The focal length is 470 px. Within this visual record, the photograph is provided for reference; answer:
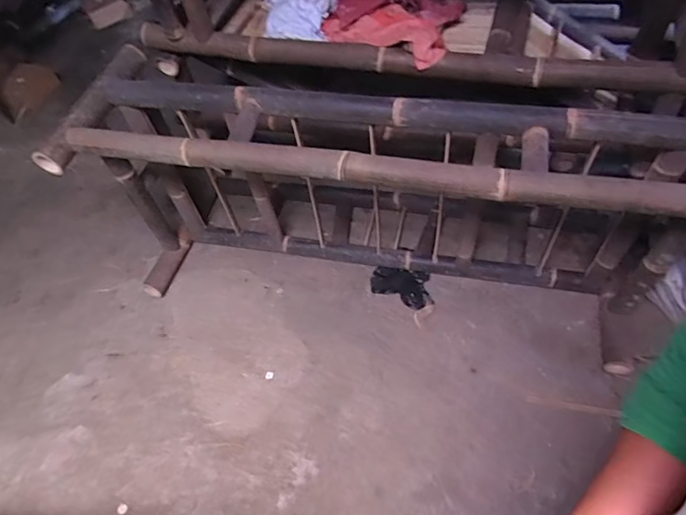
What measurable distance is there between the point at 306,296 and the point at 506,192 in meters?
0.95

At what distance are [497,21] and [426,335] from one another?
1.03 metres

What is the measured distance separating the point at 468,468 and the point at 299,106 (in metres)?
1.16

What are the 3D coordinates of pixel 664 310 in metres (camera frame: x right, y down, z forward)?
(1.072, 0.179, 1.577)

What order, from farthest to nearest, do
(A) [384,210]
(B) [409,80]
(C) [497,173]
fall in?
(A) [384,210]
(B) [409,80]
(C) [497,173]

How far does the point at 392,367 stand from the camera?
1614 millimetres

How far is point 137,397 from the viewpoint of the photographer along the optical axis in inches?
64.39

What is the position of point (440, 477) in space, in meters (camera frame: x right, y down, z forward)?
(0.291, 0.660, 1.388)

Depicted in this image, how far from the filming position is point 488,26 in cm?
162.4

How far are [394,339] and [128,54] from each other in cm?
128.3

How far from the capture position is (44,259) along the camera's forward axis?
2.10 metres

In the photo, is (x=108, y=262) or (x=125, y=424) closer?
(x=125, y=424)

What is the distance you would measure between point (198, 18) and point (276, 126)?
440 mm

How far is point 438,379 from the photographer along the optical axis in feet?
5.18

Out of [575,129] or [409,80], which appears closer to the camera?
[575,129]

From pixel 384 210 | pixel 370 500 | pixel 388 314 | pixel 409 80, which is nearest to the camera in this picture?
pixel 370 500

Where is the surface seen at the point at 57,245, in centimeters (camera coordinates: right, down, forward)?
(-128.9, -5.0, 213.1)

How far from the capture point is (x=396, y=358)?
5.361ft

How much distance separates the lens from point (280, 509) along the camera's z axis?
1338 millimetres

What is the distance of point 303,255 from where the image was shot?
6.253ft

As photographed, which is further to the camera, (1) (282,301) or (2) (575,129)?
(1) (282,301)

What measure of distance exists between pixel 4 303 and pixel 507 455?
205.7 centimetres

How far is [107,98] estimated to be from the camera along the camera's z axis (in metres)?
1.39
